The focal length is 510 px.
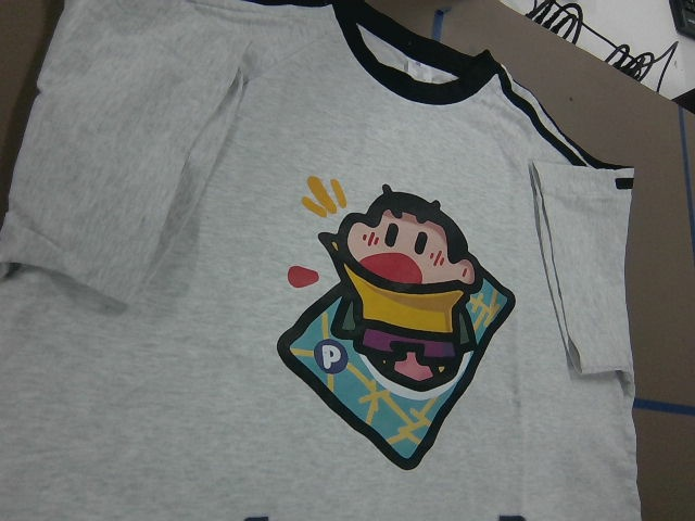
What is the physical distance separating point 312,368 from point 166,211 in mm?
141

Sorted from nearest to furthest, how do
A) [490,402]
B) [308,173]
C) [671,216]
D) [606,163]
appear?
[308,173]
[490,402]
[606,163]
[671,216]

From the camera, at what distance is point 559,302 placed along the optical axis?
0.474 m

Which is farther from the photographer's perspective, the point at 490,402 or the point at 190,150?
the point at 490,402

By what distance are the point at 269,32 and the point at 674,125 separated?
558 mm

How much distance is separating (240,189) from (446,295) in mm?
186

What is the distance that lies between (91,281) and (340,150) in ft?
0.671

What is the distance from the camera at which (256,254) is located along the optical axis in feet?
1.135

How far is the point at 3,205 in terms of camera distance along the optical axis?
0.940 feet

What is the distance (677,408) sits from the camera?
0.529m

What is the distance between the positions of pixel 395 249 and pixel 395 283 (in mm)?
28

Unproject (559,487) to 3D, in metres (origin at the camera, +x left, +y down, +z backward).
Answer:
(-0.180, 0.191, -0.428)

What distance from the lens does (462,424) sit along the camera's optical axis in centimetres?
39.5

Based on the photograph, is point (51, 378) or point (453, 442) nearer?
point (51, 378)

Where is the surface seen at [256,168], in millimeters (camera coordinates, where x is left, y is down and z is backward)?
(65, -68, -360)

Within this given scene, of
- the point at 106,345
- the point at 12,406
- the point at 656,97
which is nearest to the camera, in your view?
the point at 12,406

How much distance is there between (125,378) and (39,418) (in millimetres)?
46

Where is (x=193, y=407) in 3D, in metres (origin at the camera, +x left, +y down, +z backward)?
(0.093, 0.087, -0.306)

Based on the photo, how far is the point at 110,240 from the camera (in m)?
0.292

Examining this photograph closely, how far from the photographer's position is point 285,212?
36.4cm

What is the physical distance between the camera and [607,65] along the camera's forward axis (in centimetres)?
61.3

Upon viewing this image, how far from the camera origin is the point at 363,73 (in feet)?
1.398

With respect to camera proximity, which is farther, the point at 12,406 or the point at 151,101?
the point at 151,101
